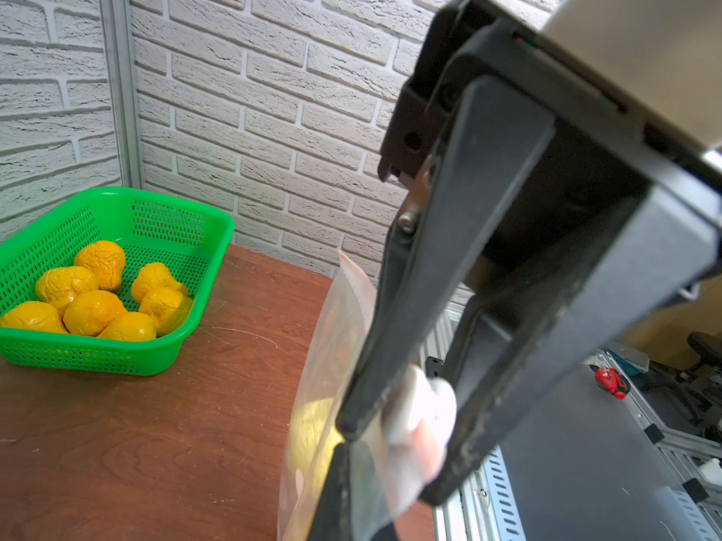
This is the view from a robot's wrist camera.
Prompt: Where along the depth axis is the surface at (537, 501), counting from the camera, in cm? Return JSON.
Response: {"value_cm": 44.7}

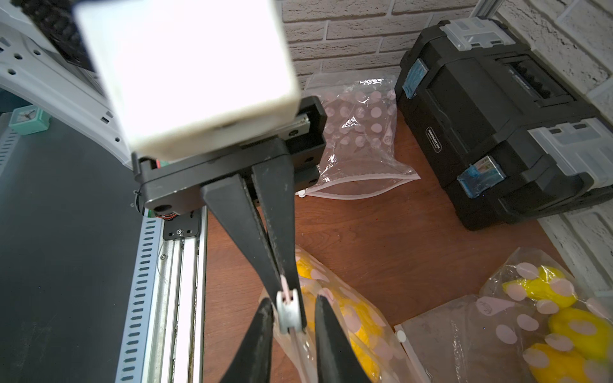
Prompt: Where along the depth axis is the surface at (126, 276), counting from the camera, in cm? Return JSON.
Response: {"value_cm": 40.1}

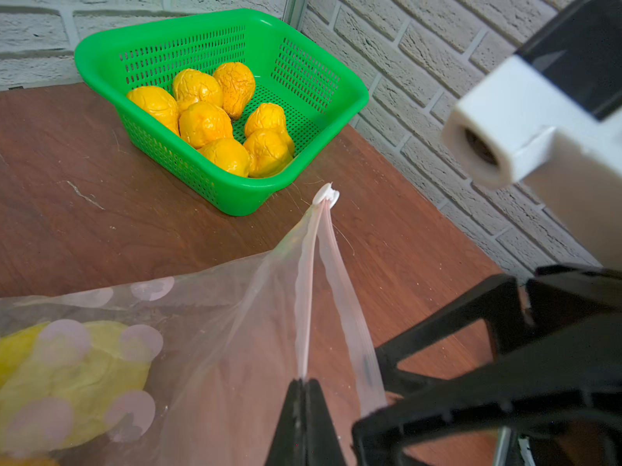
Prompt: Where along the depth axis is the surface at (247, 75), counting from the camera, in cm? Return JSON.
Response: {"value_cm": 41.8}

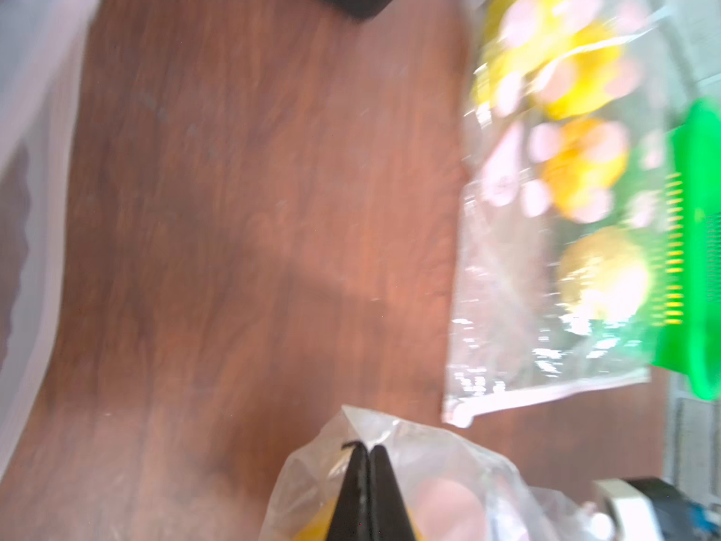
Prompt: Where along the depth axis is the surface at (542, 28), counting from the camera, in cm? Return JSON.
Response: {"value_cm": 20.9}

